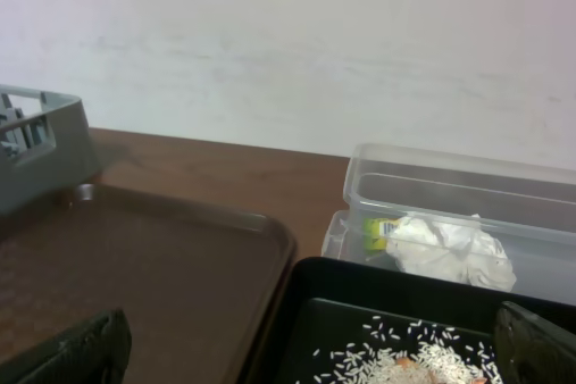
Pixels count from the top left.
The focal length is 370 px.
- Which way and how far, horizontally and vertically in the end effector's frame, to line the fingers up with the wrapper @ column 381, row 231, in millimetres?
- Aligning the claw with the wrapper @ column 381, row 231 in the gripper's frame takes 77 mm to the right and 109 mm down.
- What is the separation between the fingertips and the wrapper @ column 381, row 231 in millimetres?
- Distance is 288 mm.
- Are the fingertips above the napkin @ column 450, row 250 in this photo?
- No.
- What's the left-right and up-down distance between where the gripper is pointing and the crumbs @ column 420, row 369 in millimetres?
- Shift it 88 mm to the right and 157 mm down.
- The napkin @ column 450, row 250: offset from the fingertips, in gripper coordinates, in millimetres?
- The hand-frame displacement from the fingertips to the napkin @ column 450, row 250 is 132 mm to the right, 107 mm down and 216 mm forward.
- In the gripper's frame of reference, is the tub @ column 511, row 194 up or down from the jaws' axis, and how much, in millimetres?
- The up/down offset of the tub @ column 511, row 194 from the tool axis, in gripper coordinates, is 81 mm down.
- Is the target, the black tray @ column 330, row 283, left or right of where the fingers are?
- It's right for the black tray @ column 330, row 283.
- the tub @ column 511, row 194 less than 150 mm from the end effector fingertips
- no
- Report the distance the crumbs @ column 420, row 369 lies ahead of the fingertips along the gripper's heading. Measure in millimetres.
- 128 mm in the pointing direction.
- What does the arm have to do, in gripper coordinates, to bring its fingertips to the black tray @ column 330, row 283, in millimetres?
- The hand-frame displacement from the fingertips to the black tray @ column 330, row 283 is 22 mm to the right, 129 mm down and 196 mm forward.
